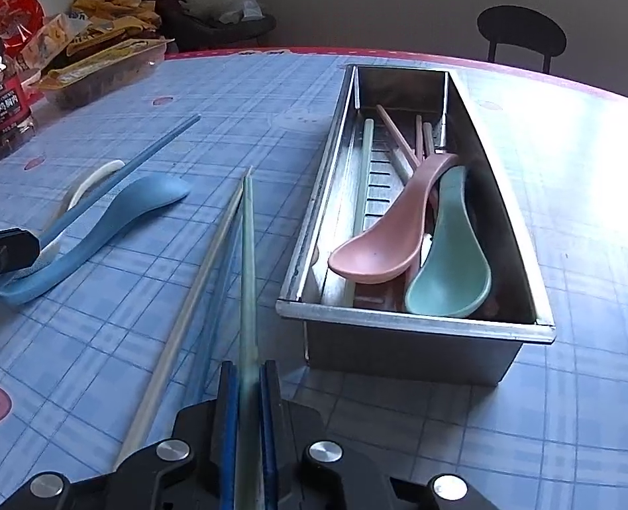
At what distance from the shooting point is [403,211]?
0.21m

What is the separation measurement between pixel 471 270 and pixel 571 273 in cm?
8.3

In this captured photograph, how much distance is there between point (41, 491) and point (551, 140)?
1.301 ft

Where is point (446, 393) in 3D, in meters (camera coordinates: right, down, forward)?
(0.054, 0.054, 0.150)

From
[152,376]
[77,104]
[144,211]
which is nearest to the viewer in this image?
[152,376]

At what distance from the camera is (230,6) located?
0.96 metres

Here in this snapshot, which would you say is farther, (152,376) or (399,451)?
(152,376)

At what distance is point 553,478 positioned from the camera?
0.12 meters

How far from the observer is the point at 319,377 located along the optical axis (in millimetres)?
158

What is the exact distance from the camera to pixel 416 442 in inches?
5.32

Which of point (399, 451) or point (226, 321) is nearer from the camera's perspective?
point (399, 451)

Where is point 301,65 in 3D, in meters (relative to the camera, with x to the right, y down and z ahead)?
(-0.008, -0.239, 0.477)

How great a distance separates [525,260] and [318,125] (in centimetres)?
23.2

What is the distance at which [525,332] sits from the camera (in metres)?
0.12

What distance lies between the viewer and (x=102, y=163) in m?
0.32

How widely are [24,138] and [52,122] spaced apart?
6.0 cm

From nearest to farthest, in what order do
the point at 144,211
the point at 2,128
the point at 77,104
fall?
the point at 144,211, the point at 2,128, the point at 77,104

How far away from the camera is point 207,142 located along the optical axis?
1.056ft

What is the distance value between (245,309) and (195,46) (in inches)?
40.91

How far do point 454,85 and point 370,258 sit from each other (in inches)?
8.16

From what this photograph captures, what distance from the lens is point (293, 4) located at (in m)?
1.12

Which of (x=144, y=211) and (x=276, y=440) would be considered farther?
(x=144, y=211)

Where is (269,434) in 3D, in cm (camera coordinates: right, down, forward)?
(-0.9, 4.1, 8.6)
